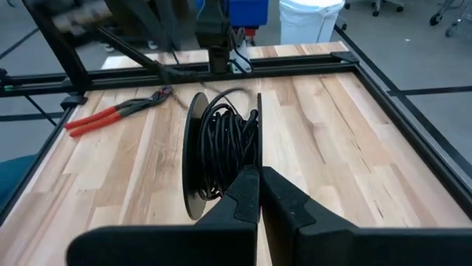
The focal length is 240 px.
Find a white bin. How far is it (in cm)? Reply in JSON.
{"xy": [308, 15], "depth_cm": 153.6}
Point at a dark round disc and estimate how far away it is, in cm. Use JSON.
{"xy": [192, 173], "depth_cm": 12.4}
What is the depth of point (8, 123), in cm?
169.8
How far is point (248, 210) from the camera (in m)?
0.07
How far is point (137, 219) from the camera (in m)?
0.37
